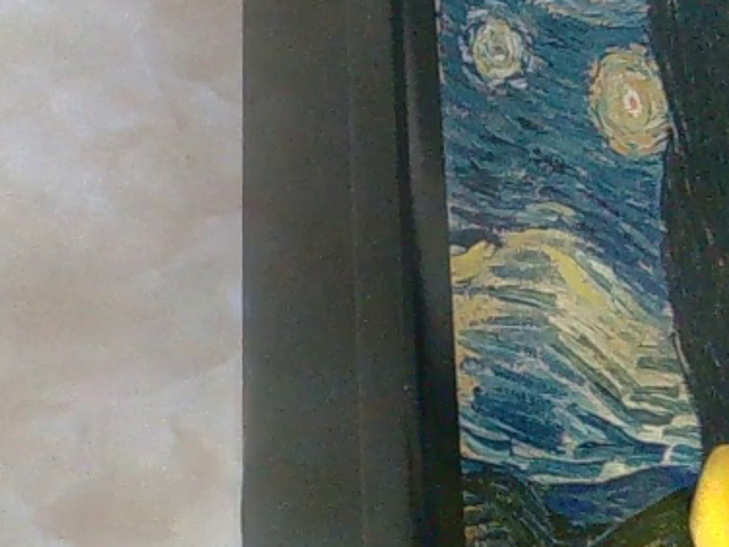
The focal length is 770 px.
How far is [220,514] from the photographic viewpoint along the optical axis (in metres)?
0.160

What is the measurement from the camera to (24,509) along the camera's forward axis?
0.478 feet

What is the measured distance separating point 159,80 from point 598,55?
0.100 meters

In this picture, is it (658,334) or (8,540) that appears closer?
(658,334)

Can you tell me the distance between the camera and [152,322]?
0.159 m

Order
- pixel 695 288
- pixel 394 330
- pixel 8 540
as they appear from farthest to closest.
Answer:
pixel 8 540 > pixel 695 288 > pixel 394 330

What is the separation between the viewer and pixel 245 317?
163mm

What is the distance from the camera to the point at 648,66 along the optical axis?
4.07 inches

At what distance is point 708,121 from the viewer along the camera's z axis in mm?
107

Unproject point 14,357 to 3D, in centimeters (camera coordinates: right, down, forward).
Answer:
(-6.9, 1.7, 14.8)

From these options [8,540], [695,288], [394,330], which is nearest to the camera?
[394,330]

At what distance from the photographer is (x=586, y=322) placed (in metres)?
0.094

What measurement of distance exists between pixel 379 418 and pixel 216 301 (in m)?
0.086

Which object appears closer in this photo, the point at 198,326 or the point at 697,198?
the point at 697,198

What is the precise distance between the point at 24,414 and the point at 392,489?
0.310ft

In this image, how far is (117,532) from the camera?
152 millimetres

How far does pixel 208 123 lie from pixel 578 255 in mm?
100

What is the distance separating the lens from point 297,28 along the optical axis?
0.129 meters

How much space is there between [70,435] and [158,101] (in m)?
0.072

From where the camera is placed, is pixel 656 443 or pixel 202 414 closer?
pixel 656 443

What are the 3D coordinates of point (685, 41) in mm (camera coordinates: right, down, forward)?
(45, -32, 107)

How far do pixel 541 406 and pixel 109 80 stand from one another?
117 mm

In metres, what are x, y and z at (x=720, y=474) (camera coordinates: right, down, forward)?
(0.042, 0.024, 0.095)
